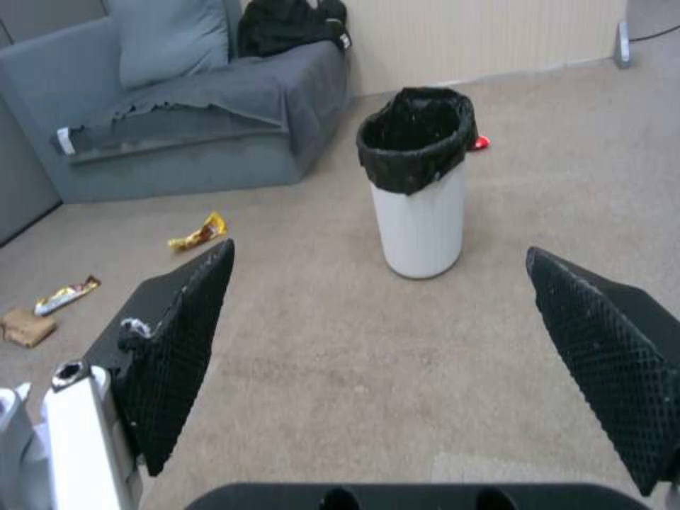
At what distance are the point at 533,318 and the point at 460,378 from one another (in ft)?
0.598

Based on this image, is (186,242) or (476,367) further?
(186,242)

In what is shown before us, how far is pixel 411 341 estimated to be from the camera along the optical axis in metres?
0.709

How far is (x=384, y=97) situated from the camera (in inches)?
69.35

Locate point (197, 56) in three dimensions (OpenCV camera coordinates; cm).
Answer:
(-67.0, -72.7, 164.0)

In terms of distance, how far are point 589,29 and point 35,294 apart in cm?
226.4

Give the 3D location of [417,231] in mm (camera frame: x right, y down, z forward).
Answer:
(167, -51, 768)

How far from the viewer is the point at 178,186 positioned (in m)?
1.513

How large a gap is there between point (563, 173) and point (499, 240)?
1.024ft

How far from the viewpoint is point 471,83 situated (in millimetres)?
1655

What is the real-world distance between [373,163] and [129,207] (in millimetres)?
1310

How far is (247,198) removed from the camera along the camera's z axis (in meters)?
1.340

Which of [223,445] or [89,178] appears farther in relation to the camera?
[89,178]

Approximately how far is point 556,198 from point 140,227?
143.3cm

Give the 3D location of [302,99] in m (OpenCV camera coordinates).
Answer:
(-0.132, -0.421, 1.208)

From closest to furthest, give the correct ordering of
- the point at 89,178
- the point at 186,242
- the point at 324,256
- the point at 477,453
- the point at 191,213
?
the point at 477,453
the point at 324,256
the point at 186,242
the point at 191,213
the point at 89,178

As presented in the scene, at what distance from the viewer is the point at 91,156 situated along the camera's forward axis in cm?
155.7

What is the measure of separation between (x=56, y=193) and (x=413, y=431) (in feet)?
6.657

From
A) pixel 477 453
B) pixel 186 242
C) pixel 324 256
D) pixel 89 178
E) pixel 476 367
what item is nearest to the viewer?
pixel 477 453

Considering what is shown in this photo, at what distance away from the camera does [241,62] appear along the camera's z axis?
5.240 ft

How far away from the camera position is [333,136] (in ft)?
5.188

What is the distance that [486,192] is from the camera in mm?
1016

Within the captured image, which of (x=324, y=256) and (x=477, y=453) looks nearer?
(x=477, y=453)
